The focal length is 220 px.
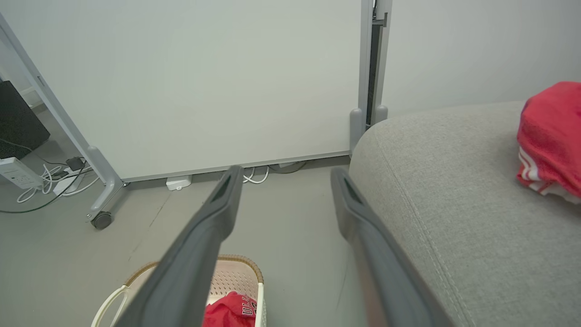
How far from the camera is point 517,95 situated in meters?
0.682

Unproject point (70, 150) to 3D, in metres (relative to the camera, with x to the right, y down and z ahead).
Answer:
(-1.469, -0.075, 1.435)

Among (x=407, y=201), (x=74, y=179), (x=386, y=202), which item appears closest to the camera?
(x=407, y=201)

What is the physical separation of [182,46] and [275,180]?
0.529 m

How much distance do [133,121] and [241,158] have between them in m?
0.378

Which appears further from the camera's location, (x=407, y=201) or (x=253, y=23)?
(x=253, y=23)

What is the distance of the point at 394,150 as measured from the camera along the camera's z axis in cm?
35.4

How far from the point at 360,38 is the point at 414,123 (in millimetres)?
336

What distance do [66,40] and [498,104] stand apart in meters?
1.060

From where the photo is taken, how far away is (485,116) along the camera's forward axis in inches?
14.14

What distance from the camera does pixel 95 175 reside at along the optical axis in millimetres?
1082

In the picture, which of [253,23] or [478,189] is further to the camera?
[253,23]

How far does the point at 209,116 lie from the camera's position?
0.724 metres

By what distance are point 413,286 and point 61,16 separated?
2.956 feet

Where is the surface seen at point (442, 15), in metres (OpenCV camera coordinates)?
(0.405, -0.383, 0.556)

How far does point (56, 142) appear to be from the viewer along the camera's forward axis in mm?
1597

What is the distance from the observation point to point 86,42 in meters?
0.584

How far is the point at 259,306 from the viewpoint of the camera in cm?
35.2

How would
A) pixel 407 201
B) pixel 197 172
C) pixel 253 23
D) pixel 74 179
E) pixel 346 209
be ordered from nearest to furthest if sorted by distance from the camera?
pixel 346 209
pixel 407 201
pixel 253 23
pixel 197 172
pixel 74 179

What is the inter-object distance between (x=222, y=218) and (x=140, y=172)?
96.4 centimetres

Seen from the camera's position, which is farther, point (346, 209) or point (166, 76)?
point (166, 76)

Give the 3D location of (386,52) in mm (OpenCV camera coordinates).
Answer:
(276, -307, 616)

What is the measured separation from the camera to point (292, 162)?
0.917m
